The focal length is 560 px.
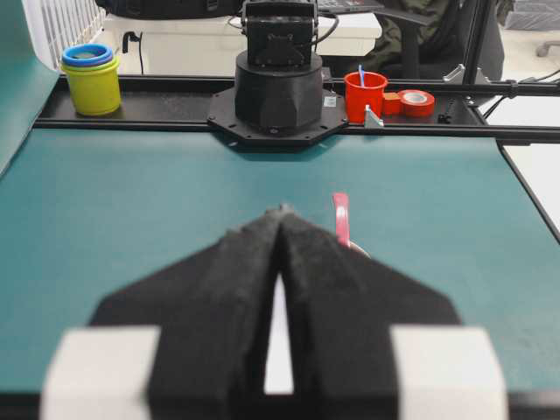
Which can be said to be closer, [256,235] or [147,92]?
[256,235]

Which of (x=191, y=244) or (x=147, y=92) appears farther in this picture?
(x=147, y=92)

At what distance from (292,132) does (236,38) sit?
655 mm

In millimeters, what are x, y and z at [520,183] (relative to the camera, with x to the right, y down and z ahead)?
(311, -28, 691)

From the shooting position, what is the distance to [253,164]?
70.8 centimetres

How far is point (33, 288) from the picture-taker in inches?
20.46

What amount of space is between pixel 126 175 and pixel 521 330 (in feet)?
1.53

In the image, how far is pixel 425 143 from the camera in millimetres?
766

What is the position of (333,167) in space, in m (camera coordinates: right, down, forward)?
(0.081, -0.049, 0.708)

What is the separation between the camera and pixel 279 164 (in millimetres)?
710

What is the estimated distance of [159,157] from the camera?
28.35 inches

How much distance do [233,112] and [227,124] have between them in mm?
41

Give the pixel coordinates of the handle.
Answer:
[339, 218]

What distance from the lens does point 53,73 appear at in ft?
2.81

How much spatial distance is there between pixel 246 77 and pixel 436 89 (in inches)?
14.30

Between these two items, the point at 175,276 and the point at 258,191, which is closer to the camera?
the point at 175,276

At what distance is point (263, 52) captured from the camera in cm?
72.4

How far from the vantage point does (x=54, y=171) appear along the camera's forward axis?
2.259ft
